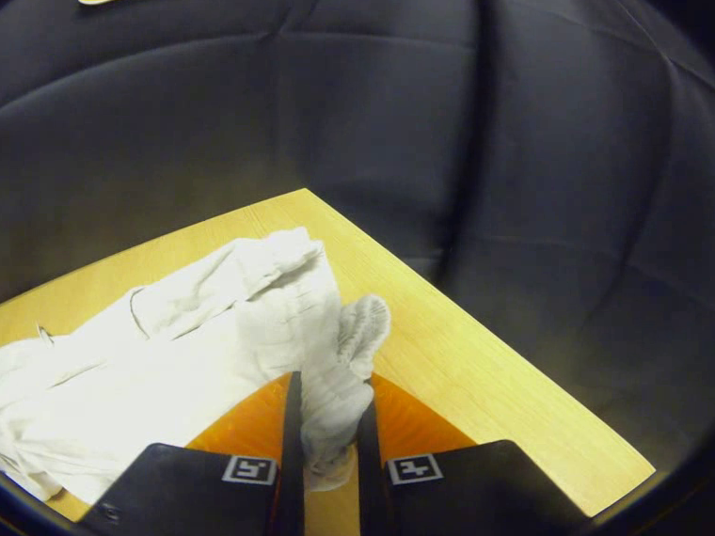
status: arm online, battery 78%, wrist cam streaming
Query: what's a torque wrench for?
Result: It tightens a bolt or nut to a set torque.
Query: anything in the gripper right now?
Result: part of a white cloth item
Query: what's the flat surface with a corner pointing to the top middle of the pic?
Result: It's a light wood-coloured tabletop.
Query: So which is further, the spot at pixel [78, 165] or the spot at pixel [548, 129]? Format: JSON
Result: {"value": "spot at pixel [548, 129]"}
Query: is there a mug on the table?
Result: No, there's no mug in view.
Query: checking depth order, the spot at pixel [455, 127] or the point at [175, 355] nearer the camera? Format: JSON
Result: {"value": "point at [175, 355]"}
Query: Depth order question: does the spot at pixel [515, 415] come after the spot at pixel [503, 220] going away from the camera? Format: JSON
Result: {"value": false}
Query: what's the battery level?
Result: The battery is at 78%.
